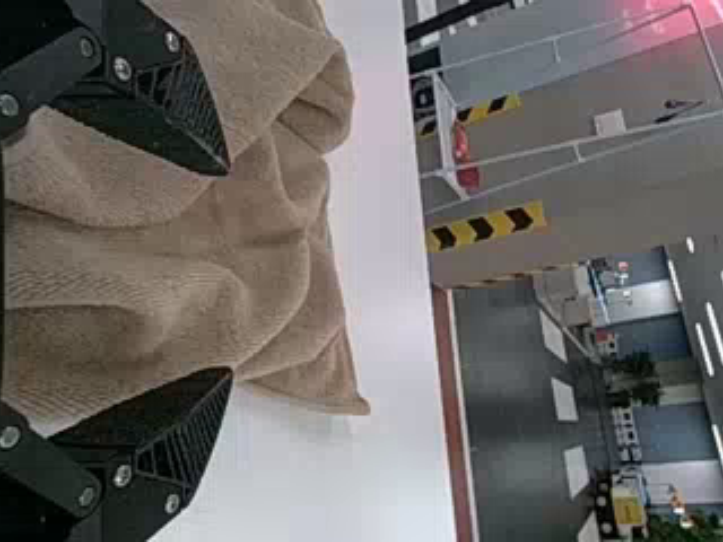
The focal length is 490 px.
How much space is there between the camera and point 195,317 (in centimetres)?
28.6

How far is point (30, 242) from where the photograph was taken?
24.1 cm

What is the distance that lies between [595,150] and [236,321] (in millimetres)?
2207

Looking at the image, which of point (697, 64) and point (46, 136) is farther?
point (697, 64)

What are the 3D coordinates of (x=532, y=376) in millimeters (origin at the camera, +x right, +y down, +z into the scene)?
(1877, 1155, 5214)

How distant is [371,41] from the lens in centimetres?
72.5

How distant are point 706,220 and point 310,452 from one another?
258.0 centimetres

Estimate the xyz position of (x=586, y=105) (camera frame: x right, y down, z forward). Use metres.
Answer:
(1.057, -0.782, 2.194)

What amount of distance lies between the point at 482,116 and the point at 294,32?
7.652 ft

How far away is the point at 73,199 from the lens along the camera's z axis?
0.800ft

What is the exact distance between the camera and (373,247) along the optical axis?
580 mm

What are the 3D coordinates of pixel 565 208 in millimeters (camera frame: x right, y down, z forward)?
(930, -282, 2139)

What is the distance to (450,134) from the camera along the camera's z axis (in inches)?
88.07

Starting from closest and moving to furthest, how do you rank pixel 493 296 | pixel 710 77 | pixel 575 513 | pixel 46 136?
pixel 46 136 < pixel 710 77 < pixel 493 296 < pixel 575 513

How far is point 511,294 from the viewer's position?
514.5 cm

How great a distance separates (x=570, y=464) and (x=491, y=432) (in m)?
3.597

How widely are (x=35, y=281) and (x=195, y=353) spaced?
83 mm

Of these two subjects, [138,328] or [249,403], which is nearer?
[138,328]

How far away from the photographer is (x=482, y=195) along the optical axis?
87.74 inches

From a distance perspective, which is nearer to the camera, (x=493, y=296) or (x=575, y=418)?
(x=493, y=296)

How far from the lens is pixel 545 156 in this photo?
2.227 metres

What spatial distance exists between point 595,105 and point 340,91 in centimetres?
219.8

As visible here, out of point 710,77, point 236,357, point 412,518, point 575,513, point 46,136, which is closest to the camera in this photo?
point 46,136
